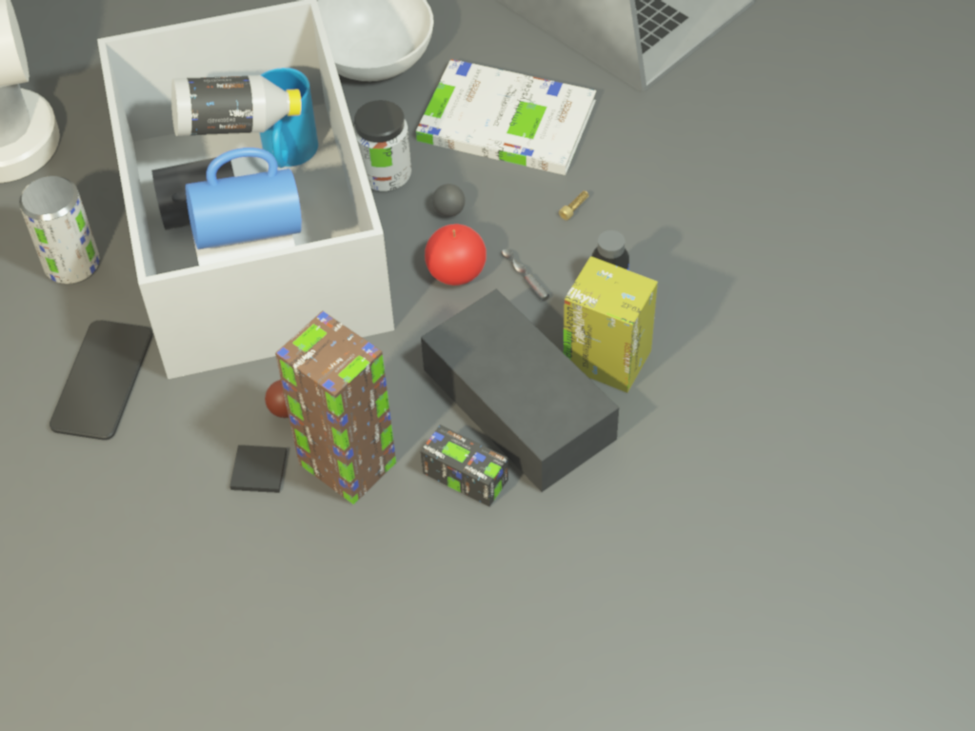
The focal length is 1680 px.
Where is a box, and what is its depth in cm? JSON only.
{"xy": [465, 465], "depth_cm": 175.5}
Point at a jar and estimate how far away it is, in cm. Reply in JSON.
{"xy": [383, 144], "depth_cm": 197.4}
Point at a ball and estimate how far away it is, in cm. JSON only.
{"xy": [448, 200], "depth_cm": 198.5}
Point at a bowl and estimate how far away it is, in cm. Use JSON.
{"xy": [375, 35], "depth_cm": 219.5}
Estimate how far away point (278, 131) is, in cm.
198.5
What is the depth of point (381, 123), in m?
1.971
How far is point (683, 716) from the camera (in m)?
1.634
